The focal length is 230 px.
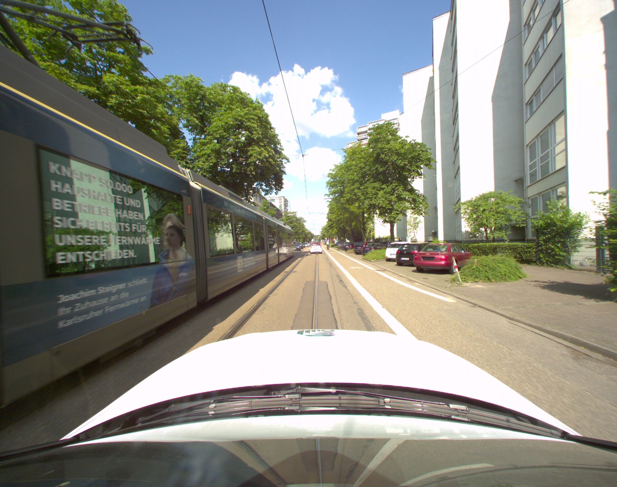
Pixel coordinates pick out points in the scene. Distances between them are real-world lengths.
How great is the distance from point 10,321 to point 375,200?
18.5 meters

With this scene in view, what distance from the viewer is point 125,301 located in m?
3.02

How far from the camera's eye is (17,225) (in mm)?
2010

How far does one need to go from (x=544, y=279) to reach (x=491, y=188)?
1357cm

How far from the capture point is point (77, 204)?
249 centimetres

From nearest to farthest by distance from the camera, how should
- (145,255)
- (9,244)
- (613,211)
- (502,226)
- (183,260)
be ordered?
1. (9,244)
2. (145,255)
3. (183,260)
4. (613,211)
5. (502,226)

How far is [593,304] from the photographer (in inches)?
193

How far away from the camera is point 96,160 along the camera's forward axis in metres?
2.75

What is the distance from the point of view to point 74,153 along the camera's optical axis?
98.8 inches

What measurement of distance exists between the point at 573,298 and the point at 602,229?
1.66 meters

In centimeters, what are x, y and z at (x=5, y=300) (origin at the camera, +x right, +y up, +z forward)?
(-254, -48, 191)

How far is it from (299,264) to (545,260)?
13211 mm

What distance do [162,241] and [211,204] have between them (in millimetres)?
2050

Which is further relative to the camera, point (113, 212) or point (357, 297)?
point (357, 297)

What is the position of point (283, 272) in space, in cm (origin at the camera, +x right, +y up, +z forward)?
(-155, -158, 1217)

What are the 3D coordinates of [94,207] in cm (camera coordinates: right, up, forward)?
(-255, 40, 270)

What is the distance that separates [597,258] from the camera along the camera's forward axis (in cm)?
546

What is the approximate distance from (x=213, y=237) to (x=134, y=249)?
2.41m

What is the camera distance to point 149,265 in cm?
349

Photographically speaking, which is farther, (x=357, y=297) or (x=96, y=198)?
(x=357, y=297)

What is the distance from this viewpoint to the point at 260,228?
37.4 ft

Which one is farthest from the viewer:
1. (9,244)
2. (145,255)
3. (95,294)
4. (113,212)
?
(145,255)

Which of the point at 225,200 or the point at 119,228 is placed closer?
the point at 119,228
